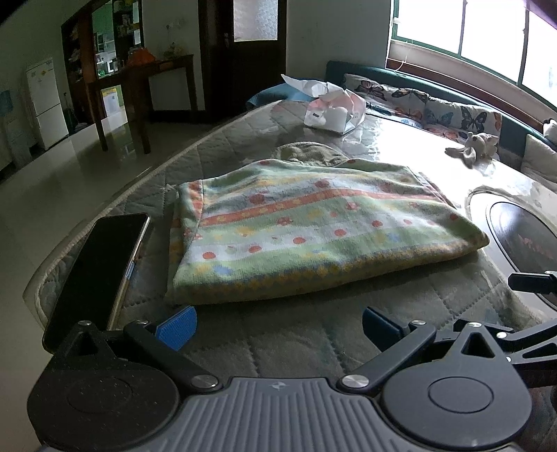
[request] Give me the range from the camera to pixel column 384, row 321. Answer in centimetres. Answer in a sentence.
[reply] Looking through the camera, pixel column 384, row 321 is about 11.2 centimetres away.
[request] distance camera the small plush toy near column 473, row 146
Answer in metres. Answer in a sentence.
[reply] Measured from the camera, the small plush toy near column 473, row 146 is 0.420 metres away.
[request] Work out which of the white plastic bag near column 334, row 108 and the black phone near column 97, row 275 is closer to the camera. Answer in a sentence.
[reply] Comparing how far the white plastic bag near column 334, row 108 and the black phone near column 97, row 275 are from the camera, the nearer is the black phone.
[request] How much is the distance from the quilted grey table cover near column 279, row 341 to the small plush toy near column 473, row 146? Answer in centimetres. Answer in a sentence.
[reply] Between the quilted grey table cover near column 279, row 341 and the small plush toy near column 473, row 146, the distance is 56.9 centimetres.
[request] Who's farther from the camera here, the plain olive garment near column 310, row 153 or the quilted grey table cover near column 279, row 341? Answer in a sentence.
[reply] Measured from the camera, the farther of the plain olive garment near column 310, row 153 and the quilted grey table cover near column 279, row 341 is the plain olive garment.
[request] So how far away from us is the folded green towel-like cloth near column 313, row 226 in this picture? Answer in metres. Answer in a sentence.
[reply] The folded green towel-like cloth near column 313, row 226 is at a depth of 0.215 metres.
